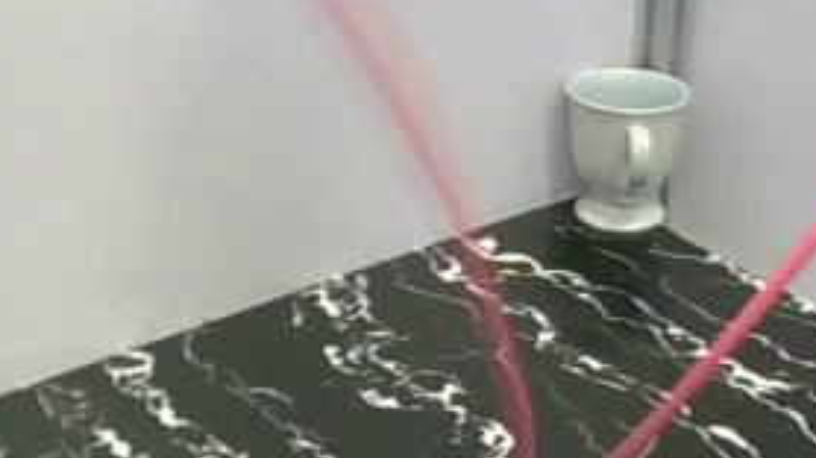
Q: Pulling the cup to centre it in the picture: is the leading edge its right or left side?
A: left
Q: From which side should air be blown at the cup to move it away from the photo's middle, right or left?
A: left
